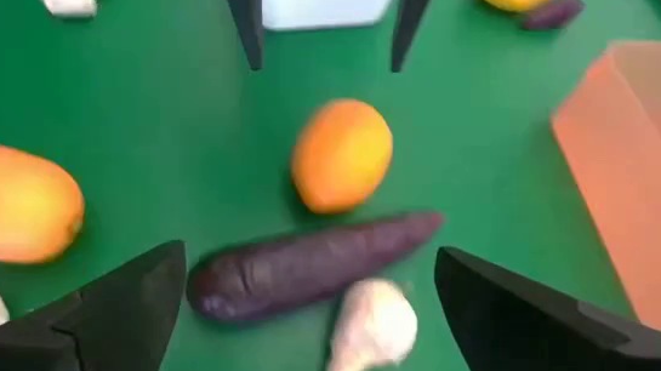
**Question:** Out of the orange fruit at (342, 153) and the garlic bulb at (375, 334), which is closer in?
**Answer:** the garlic bulb

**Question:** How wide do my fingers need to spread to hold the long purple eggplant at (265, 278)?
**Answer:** roughly 35 mm

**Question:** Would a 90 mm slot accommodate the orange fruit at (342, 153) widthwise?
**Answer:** yes

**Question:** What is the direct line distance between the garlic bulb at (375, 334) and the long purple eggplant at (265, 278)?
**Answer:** roughly 61 mm

